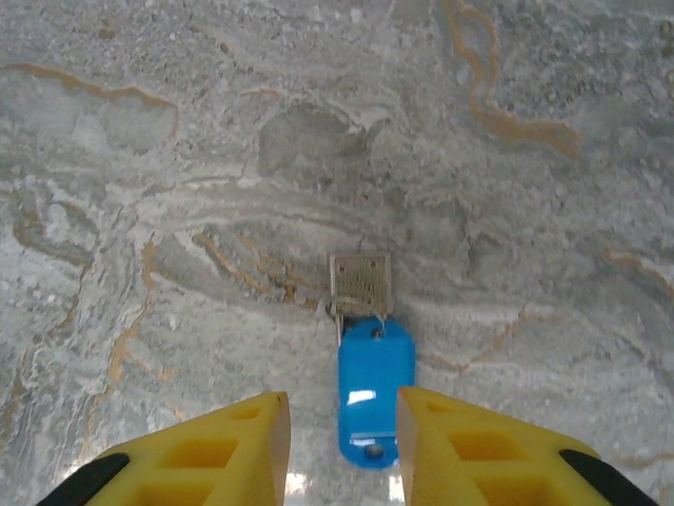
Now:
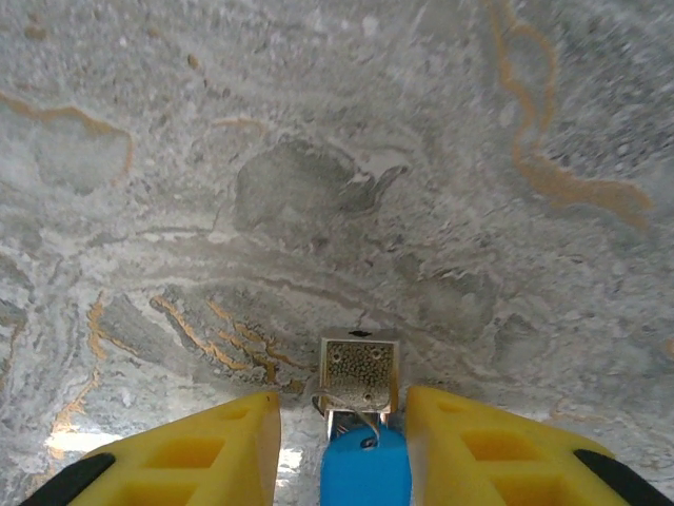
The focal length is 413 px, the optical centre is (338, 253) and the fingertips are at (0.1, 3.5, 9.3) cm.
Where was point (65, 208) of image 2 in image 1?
[126, 166]
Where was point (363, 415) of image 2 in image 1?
[368, 316]
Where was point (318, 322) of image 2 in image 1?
[327, 247]
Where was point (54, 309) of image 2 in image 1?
[115, 249]
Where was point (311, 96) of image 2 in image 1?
[314, 69]
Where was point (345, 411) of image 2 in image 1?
[352, 316]
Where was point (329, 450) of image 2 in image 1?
[343, 344]
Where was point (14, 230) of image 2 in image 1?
[86, 186]
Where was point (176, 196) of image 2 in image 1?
[212, 152]
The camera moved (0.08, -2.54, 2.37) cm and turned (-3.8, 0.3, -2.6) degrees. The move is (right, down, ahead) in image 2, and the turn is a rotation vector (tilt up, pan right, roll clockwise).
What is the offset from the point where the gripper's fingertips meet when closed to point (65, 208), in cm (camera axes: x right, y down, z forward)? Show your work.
Same point in image 1: (126, 166)
Lens distortion: small
Corrected for the turn = (126, 166) rotated by (3.8, -0.3, 2.6) degrees = (124, 127)
Parallax in y = 127 - 208 = -81 px
Pixels from centre = 127 - 253 = -126 px
Depth = (focal length * move down - pixels from centre * move ahead) / parallax = (413 * (-2.54) - (-126) * 2.37) / (-81) = (-1049.02 - (-298.62)) / (-81) = -750.4 / (-81) = 9.3 cm
Right of the camera = (x - centre x) * depth / focal length = (65 - 338) * 9.3 / 413 = -6.1 cm
Down from the camera = (y - centre y) * depth / focal length = (208 - 253) * 9.3 / 413 = -1.0 cm
Offset = (right, down, depth) - fingertips = (-6.1, -1.0, 9.3) - (0.1, 3.5, 9.3) = (-6.2, -4.5, 0.0) cm
Between the fingers? no
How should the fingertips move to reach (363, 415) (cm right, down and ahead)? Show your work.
Same point in image 1: (368, 316)
Lens distortion: small
Corrected for the turn = (368, 316) rotated by (3.8, -0.3, 2.6) degrees = (363, 289)
Parallax in y = 289 - 415 = -126 px
Pixels from centre = 289 - 253 = 36 px
Depth = (focal length * move down - pixels from centre * move ahead) / parallax = (413 * (-2.54) - 36 * 2.37) / (-126) = (-1049.02 - 85.32) / (-126) = -1134.34 / (-126) = 9.0 cm
Right of the camera = (x - centre x) * depth / focal length = (363 - 338) * 9.0 / 413 = 0.5 cm
Down from the camera = (y - centre y) * depth / focal length = (415 - 253) * 9.0 / 413 = 3.5 cm
Offset = (right, down, depth) - fingertips = (0.5, 3.5, 9.0) - (0.1, 3.5, 9.3) = (0.4, 0.0, -0.3) cm
Between the fingers? yes
